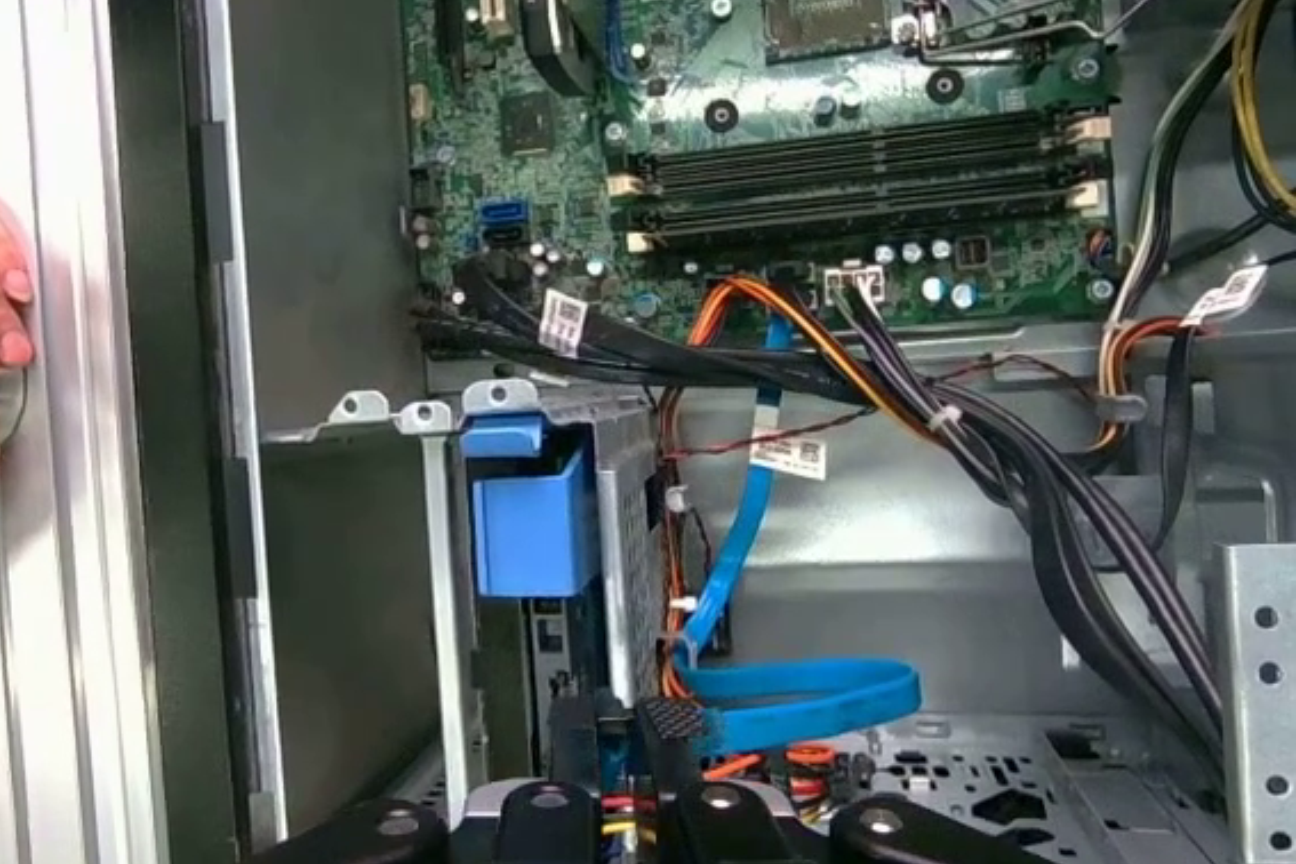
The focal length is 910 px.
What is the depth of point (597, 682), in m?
0.209
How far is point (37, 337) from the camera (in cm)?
42.5
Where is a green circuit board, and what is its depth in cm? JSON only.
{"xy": [501, 140], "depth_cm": 34.5}
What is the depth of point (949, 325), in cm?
30.8
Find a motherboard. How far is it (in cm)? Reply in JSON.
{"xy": [805, 60], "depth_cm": 31.7}
